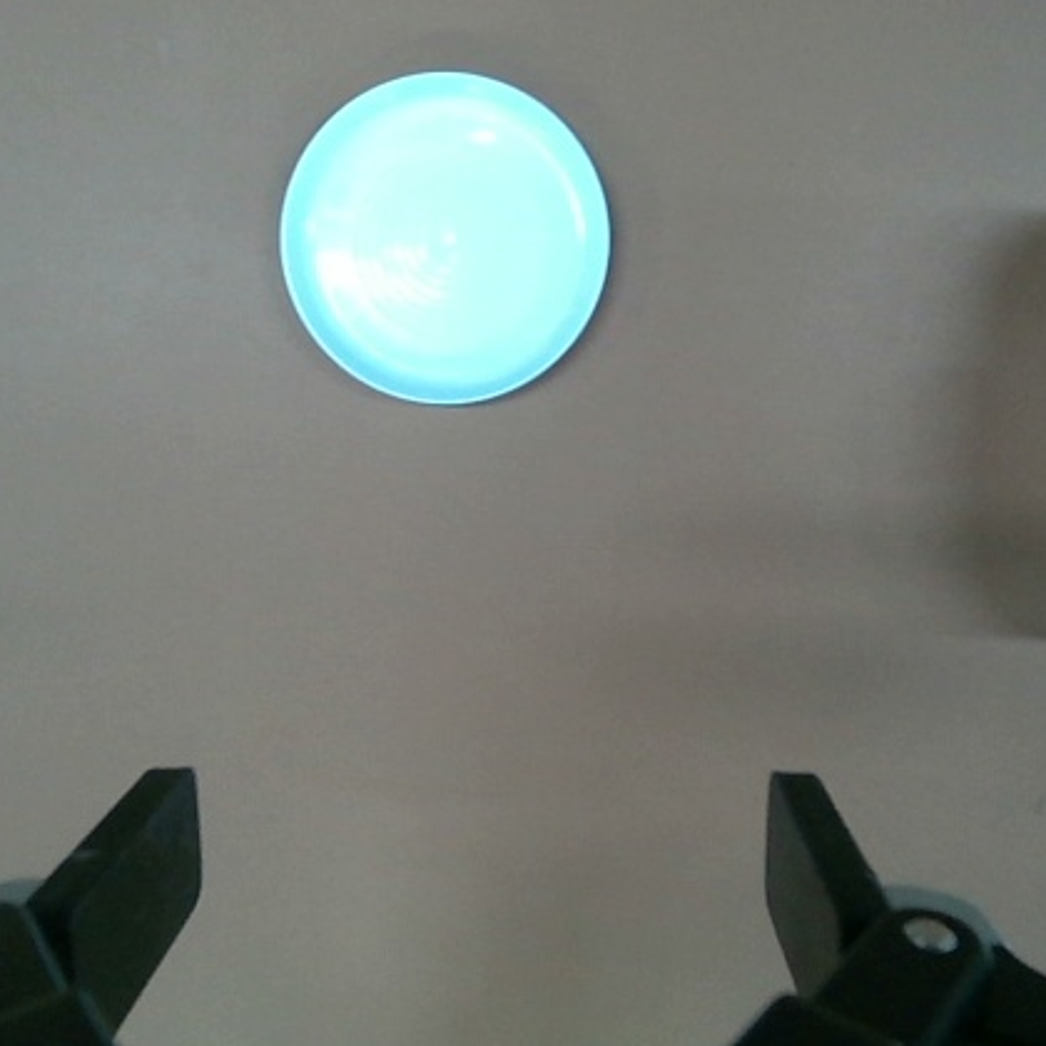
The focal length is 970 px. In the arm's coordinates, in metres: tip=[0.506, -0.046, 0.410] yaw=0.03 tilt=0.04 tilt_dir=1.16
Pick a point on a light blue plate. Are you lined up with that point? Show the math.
Light blue plate: at (444, 215)
Where the gripper would land: (517, 527)
Gap right in the picture ~ -0.038 m
Gap up in the picture ~ 0.183 m
Picture right, in the arm's axes = (cos(yaw), sin(yaw)) = (cos(0.03), sin(0.03)) = (1.000, 0.030)
Picture up, in the arm's axes = (-sin(yaw), cos(yaw)) = (-0.030, 1.000)
Move = gap right * picture right + gap up * picture up = -0.038 * (1.000, 0.030) + 0.183 * (-0.030, 1.000) = (-0.043, 0.182) m
New position = tip + move = (0.506, -0.046) + (-0.043, 0.182) = (0.463, 0.136) m
Distance to move = sqrt((-0.043)**2 + 0.182**2) = 0.187 m
Lined up (within 0.02 m)? 0.187 >= 0.02, so no
